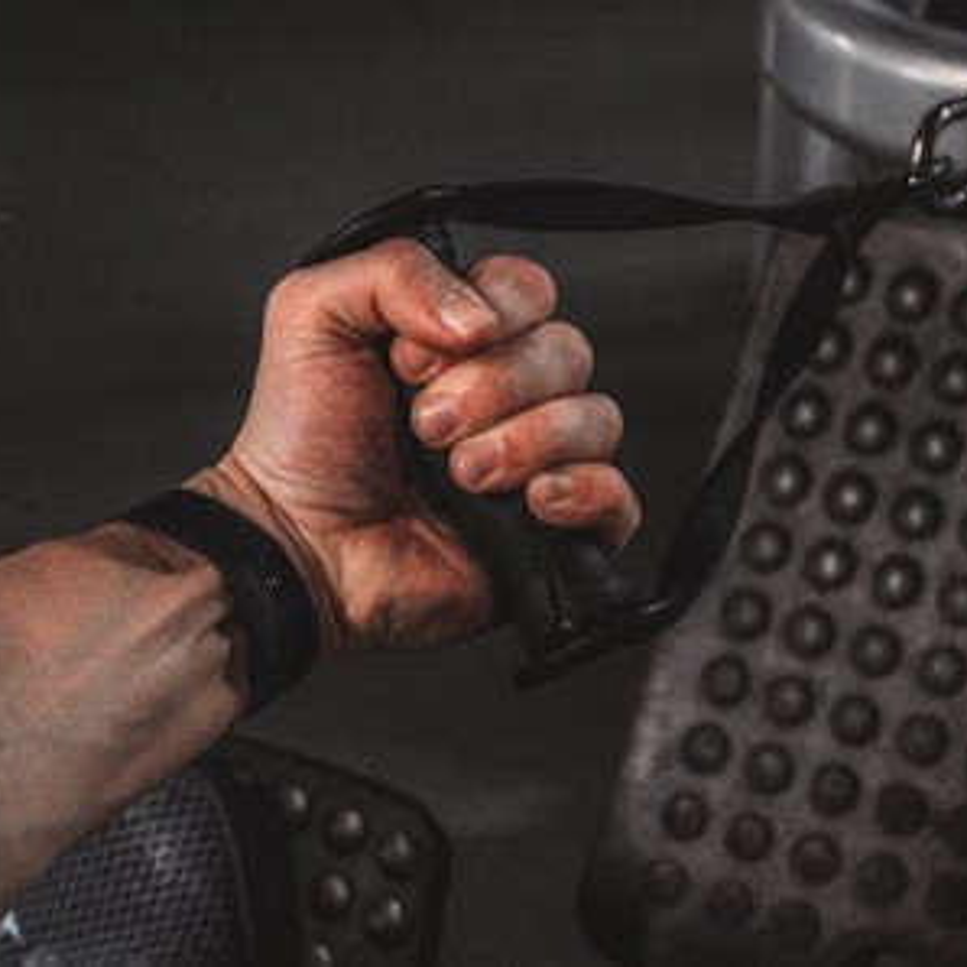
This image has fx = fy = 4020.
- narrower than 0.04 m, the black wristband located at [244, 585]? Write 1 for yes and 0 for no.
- 1
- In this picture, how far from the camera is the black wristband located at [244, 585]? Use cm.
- 124.1 cm
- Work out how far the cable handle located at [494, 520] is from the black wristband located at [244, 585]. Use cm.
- 10.5 cm
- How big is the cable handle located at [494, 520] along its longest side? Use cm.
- 13.4 cm
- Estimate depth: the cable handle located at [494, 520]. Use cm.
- 117.0 cm
